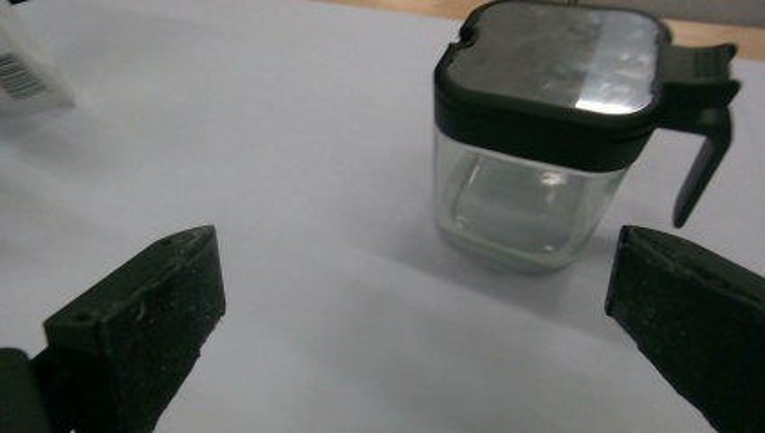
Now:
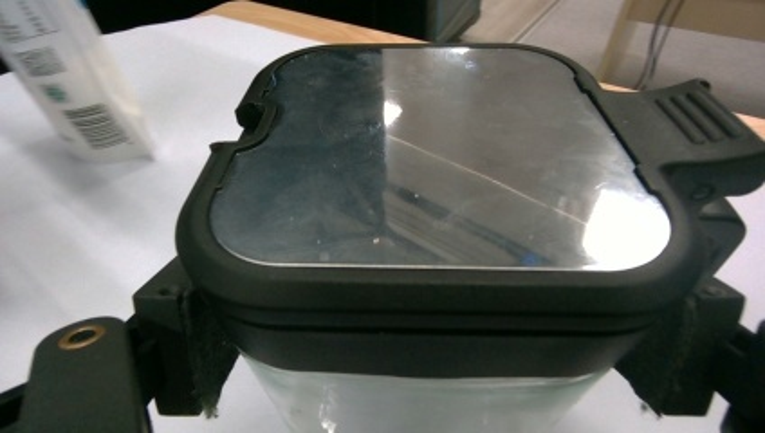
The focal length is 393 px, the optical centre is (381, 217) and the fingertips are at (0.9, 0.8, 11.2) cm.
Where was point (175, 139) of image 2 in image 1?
[95, 87]
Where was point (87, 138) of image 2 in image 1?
[7, 88]
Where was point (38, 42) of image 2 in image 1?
out of view
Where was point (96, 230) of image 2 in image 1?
[47, 170]
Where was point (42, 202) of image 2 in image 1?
out of view
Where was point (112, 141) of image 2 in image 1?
[31, 91]
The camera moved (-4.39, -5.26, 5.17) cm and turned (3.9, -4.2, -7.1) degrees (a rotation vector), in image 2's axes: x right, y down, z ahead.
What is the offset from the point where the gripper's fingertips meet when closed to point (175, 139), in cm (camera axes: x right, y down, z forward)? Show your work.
Same point in image 1: (95, 87)
Lens distortion: small
Without the rotation = (95, 87) rotated by (-3.9, 4.2, 7.1) degrees = (157, 91)
Disparity in y = 91 - 139 = -48 px
Pixels from centre = 91 - 217 = -126 px
Depth = (focal length · move down - pixels from centre · move ahead) / disparity = (393 · (-5.26) - (-126) · 5.17) / (-48) = (-2067.18 - (-651.42)) / (-48) = -1415.76 / (-48) = 29.5 cm
Right of the camera = (x - centre x) · depth / focal length = (175 - 381) · 29.5 / 393 = -15.5 cm
Down from the camera = (y - centre y) · depth / focal length = (139 - 217) · 29.5 / 393 = -5.9 cm
From the fingertips = (right, down, depth) - fingertips = (-15.5, -5.9, 29.5) - (0.9, 0.8, 11.2) = (-16.4, -6.7, 18.3) cm
Between the fingers? no
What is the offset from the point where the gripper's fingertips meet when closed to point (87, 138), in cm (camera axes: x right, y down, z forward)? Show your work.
Same point in image 1: (7, 88)
Lens distortion: small
Without the rotation = (7, 88) rotated by (-3.9, 4.2, 7.1) degrees = (81, 84)
Disparity in y = 84 - 138 = -54 px
Pixels from centre = 84 - 217 = -133 px
Depth = (focal length · move down - pixels from centre · move ahead) / disparity = (393 · (-5.26) - (-133) · 5.17) / (-54) = (-2067.18 - (-687.61)) / (-54) = -1379.57 / (-54) = 25.5 cm
Right of the camera ≈ -19.2 cm
Down from the camera ≈ -5.2 cm
From the fingertips = (right, down, depth) - fingertips = (-19.2, -5.2, 25.5) - (0.9, 0.8, 11.2) = (-20.1, -6.0, 14.3) cm
Between the fingers? no
